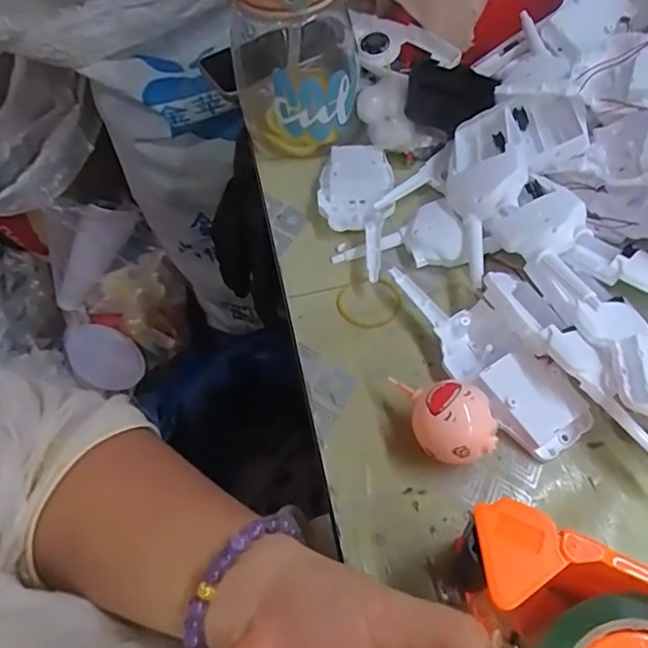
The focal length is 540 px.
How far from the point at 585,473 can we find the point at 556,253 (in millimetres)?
144

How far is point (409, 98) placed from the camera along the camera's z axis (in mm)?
450

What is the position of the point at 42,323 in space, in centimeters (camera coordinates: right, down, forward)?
(-59.7, -0.2, 121.2)

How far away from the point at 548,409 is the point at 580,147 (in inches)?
8.18

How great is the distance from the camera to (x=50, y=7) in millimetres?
633

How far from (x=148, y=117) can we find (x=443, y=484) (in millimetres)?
599

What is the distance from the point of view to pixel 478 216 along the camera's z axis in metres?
0.393

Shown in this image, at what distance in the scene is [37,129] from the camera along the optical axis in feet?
3.106

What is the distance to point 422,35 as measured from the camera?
493 millimetres

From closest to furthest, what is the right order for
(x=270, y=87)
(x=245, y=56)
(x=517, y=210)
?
(x=517, y=210) → (x=270, y=87) → (x=245, y=56)

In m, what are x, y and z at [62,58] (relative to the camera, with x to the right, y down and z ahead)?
(-0.309, -0.318, 0.668)

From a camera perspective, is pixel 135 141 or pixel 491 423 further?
pixel 135 141

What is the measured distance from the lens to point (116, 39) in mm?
654

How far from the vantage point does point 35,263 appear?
47.23 inches

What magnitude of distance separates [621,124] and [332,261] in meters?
0.248

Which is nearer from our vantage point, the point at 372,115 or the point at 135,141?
the point at 372,115

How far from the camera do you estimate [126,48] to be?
0.668 m

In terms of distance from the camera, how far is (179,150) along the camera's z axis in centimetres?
73.1

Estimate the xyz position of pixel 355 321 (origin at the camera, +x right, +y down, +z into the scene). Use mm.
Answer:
(25, -2, 401)

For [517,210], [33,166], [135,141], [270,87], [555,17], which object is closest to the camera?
[517,210]

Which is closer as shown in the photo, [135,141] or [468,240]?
[468,240]

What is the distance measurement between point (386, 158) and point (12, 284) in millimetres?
1047

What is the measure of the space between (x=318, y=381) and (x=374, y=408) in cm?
4.4
